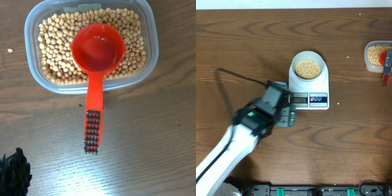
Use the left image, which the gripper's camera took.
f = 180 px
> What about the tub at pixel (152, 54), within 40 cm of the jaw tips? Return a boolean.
true
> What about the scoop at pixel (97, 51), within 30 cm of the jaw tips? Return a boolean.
true
